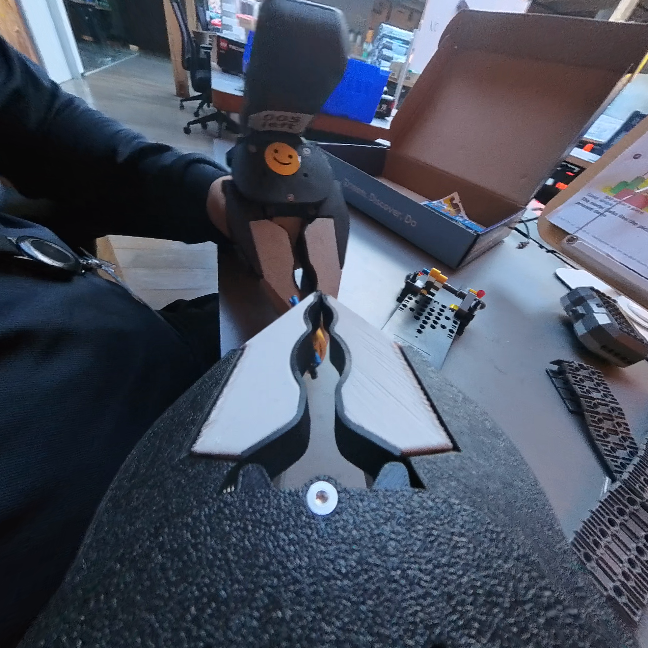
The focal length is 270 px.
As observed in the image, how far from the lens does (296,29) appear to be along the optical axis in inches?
4.68

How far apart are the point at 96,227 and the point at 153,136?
123.09 inches

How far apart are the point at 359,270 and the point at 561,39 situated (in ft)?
1.744

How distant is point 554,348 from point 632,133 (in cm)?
30.2

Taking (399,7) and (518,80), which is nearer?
(518,80)

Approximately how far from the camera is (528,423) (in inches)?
8.83

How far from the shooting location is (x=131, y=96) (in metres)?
3.447

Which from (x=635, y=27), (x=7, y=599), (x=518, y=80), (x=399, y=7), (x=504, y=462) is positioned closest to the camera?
(x=504, y=462)

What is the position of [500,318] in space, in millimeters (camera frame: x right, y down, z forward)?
(211, -7, 325)

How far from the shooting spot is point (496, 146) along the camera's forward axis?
0.507m

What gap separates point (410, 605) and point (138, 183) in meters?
0.369

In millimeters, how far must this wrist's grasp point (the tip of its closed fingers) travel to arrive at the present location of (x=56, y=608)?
132

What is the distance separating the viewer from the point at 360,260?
35.4 centimetres

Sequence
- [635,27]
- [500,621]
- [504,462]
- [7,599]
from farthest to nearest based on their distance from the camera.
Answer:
[635,27]
[7,599]
[504,462]
[500,621]

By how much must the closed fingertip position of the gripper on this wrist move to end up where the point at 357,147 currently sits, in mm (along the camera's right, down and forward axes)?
(67, -336, 386)

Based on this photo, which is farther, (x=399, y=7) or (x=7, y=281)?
(x=399, y=7)

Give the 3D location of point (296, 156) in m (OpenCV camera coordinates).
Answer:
(-0.020, -0.124, 0.202)

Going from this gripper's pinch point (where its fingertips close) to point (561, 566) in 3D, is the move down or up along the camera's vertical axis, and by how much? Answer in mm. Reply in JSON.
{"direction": "down", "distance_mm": 55}

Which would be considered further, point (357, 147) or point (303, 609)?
point (357, 147)

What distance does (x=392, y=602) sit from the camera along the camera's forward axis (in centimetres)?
4.0

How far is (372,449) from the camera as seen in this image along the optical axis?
0.067 metres

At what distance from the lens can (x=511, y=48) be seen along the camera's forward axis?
49.5 centimetres

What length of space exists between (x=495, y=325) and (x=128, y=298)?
368mm

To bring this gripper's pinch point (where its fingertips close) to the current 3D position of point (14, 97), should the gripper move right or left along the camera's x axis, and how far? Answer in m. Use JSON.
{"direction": "left", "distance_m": 0.267}

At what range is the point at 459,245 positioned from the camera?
1.213ft

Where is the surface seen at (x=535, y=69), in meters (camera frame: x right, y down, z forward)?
(0.372, -0.448, 0.479)

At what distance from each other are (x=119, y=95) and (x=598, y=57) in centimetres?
479.2
